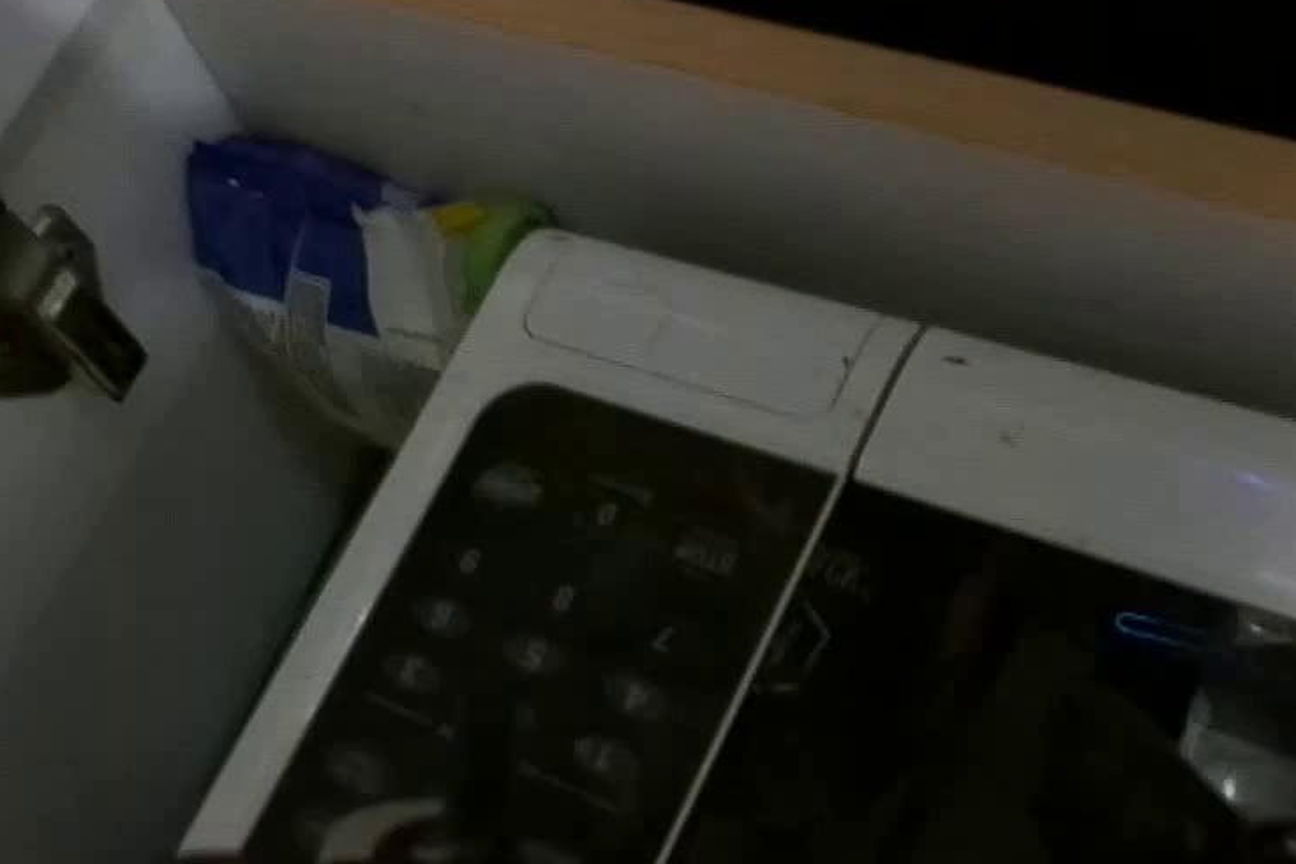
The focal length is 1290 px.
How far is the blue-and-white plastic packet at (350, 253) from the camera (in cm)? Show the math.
Real size ≈ 7.3 cm
Edges: (312, 404), (371, 171)
Size in the image = √((371 − 312)² + (404 − 171)²) = 240 px
Depth = focal length × real size / size in the image = 1290 × 7.3 / 240 = 39.2 cm
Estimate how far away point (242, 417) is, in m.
0.42
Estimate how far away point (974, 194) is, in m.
0.26
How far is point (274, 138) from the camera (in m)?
0.37
